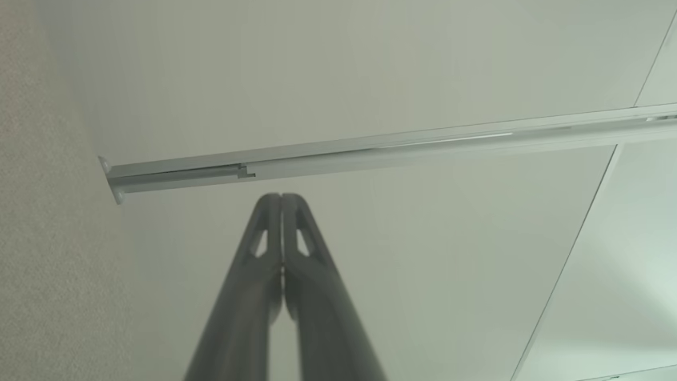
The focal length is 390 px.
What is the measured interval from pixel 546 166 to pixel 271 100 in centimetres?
44.5

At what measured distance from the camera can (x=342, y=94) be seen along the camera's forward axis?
0.528 m

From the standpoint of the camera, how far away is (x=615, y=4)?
51.9cm

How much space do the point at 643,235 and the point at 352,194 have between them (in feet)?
1.798

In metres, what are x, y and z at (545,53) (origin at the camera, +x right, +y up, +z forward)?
(0.269, 0.181, 0.537)

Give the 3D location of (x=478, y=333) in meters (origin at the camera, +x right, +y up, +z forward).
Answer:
(0.289, -0.297, 0.865)

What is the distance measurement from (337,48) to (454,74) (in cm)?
16.3

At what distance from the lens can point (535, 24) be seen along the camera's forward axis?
1.681 feet

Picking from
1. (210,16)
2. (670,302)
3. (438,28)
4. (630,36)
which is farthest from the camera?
(670,302)

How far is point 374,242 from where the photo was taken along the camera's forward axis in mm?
692

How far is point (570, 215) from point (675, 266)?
0.313m

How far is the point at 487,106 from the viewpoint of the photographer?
57.5cm

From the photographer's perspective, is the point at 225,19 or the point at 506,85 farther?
the point at 506,85

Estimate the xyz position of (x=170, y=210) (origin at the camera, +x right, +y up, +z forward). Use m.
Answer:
(-0.280, -0.034, 0.626)

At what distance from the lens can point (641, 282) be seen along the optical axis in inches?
33.05

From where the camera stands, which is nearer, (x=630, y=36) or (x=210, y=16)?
(x=210, y=16)

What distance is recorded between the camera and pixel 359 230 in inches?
26.93

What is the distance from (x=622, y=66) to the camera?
0.575 metres

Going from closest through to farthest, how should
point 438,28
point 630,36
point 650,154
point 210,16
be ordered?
point 210,16, point 438,28, point 630,36, point 650,154

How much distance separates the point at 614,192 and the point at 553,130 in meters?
0.188

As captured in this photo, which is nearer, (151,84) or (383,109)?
(151,84)

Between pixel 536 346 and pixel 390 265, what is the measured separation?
1.326 feet

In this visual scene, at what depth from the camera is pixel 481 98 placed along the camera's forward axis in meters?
0.562
